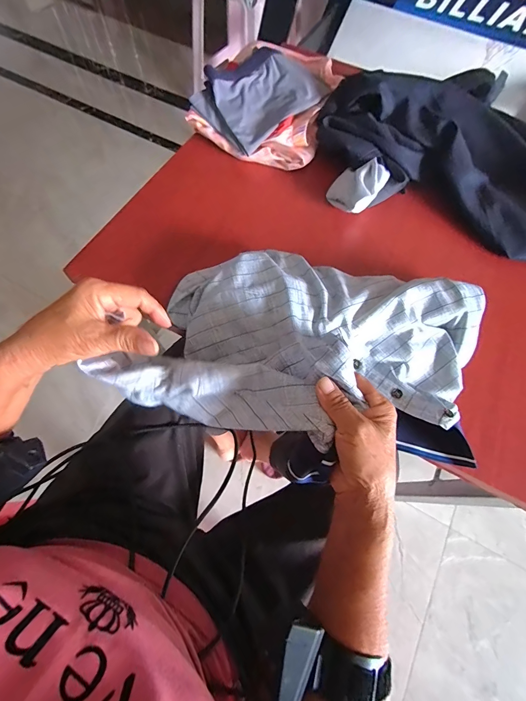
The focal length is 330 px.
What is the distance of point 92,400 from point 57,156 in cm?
110.5

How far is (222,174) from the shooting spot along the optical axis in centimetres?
54.4

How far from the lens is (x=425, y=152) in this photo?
51.9 cm

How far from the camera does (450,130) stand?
19.60 inches

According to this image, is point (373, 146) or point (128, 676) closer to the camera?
point (128, 676)

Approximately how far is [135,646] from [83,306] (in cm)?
24.9

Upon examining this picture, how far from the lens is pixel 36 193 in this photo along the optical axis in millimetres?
1270

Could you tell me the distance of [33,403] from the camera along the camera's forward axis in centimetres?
87.0

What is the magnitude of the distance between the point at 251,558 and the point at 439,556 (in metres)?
0.690

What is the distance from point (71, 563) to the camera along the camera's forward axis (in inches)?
10.67

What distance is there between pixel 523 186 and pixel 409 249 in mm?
184

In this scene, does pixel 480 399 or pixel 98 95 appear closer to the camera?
pixel 480 399

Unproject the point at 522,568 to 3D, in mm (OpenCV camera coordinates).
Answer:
(645, 542, 822)

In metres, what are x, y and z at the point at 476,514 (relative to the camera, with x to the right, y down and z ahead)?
(0.557, 0.430, 0.866)

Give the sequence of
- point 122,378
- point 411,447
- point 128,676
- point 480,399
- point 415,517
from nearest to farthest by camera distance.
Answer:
point 128,676 → point 122,378 → point 411,447 → point 480,399 → point 415,517

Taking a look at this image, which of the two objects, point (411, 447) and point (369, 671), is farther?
point (411, 447)

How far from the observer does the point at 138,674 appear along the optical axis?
213mm

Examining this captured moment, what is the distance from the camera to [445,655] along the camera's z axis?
758 mm

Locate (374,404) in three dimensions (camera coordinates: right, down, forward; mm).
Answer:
(97, 47, 289)

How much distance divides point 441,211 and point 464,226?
0.141ft

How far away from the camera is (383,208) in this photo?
53.2cm

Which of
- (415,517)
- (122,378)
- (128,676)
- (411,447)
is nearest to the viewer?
(128,676)

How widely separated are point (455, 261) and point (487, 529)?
750mm
